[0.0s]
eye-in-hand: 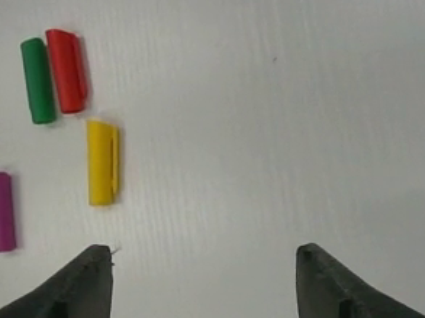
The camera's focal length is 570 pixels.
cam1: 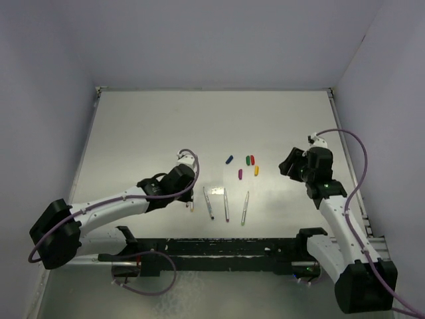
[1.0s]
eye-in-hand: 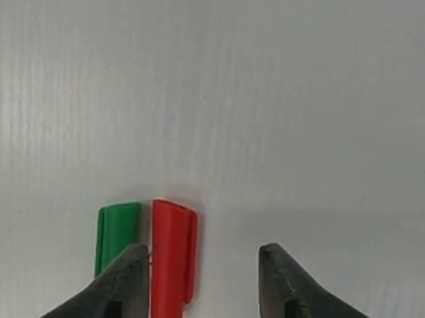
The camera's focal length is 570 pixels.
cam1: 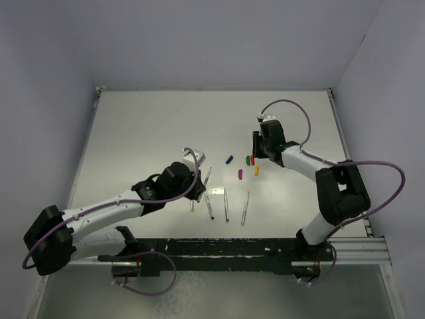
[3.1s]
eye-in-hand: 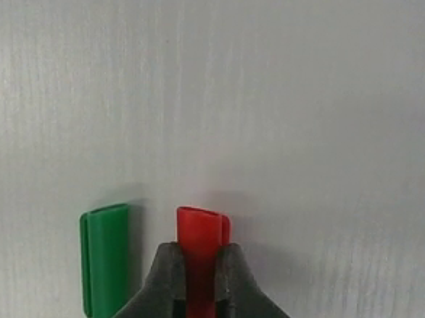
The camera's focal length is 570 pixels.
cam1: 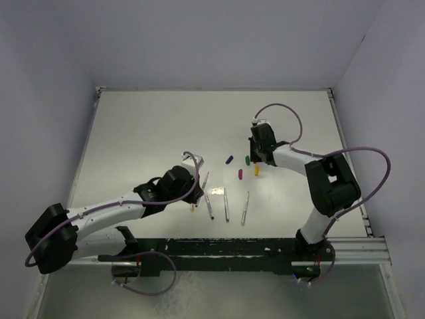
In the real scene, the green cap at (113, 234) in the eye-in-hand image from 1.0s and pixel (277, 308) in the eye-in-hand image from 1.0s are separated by 94 millimeters, point to point.
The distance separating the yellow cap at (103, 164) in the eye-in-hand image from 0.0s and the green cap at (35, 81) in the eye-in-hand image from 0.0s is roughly 57 millimeters.
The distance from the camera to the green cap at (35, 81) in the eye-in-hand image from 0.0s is 285 millimeters.
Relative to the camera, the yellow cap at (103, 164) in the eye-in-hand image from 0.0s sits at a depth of 271 millimeters.
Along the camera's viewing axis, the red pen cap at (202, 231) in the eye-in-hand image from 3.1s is 138 millimeters out.
